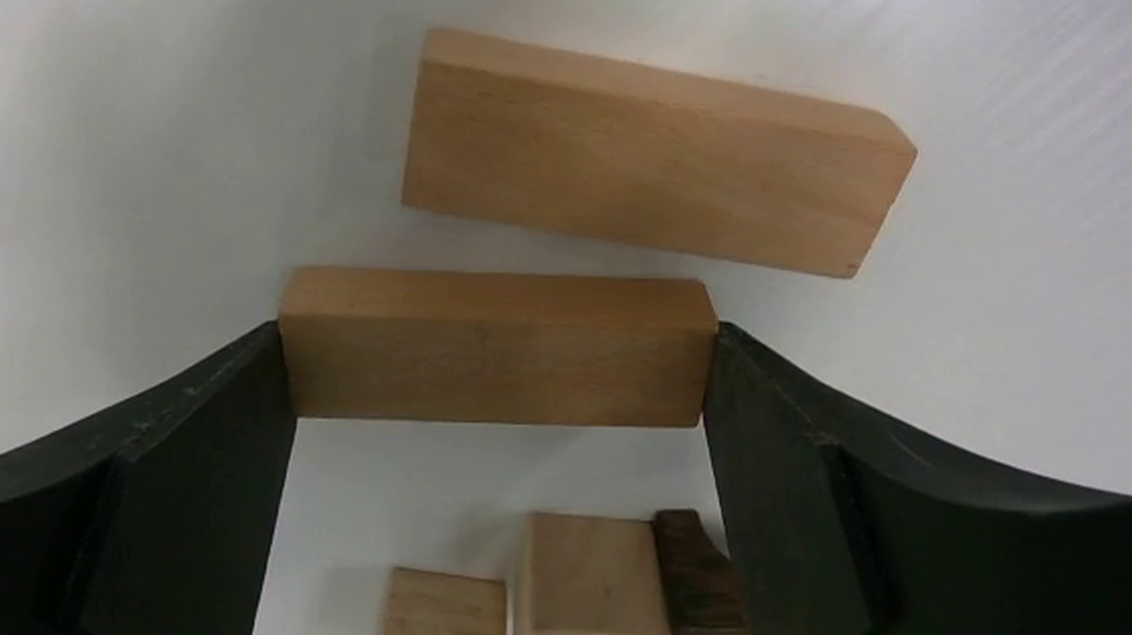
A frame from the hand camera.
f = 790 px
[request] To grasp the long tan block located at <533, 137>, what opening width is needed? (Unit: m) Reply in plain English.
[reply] The true width of the long tan block located at <533, 137> is 0.027 m.
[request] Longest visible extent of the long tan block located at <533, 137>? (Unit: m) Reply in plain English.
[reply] Measured end to end, the long tan block located at <533, 137> is approximately 0.074 m.
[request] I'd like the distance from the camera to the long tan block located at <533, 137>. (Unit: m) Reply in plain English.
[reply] From the lens, the long tan block located at <533, 137> is about 0.114 m away.
